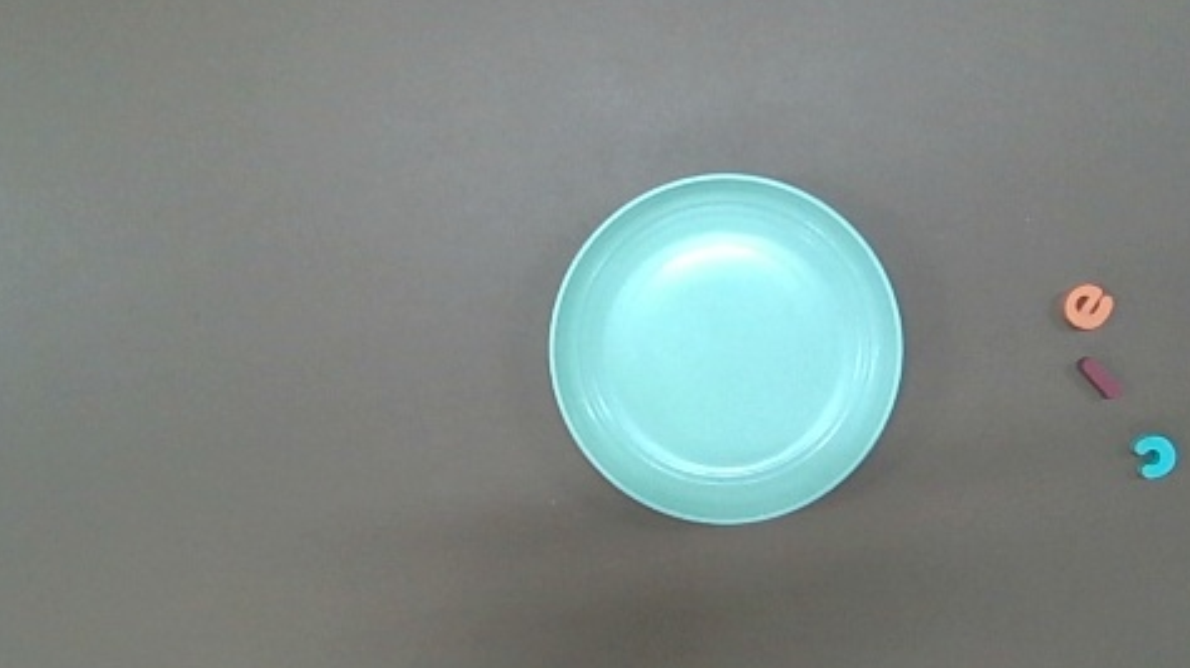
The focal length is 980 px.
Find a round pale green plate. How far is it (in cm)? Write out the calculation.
Pixel: (726, 327)
Edge pixels: (603, 225), (849, 472)
Span in the image = √((849 - 603)² + (472 - 225)²) = 349 px
True span ≈ 19.7 cm
Depth = focal length · true span / span in the image = 980 · 19.7 / 349 = 55.3 cm
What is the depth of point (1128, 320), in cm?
55.8
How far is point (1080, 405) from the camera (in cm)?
56.4
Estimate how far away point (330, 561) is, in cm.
59.3
